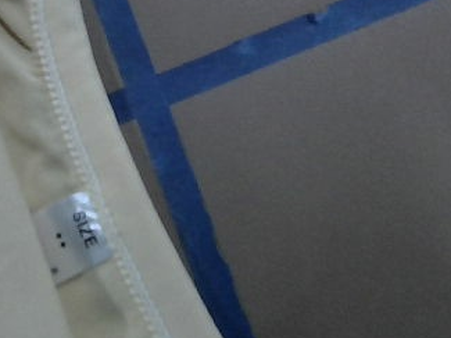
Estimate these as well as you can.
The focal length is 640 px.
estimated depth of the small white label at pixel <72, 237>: 6.9 inches
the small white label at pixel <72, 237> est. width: 0.7 inches
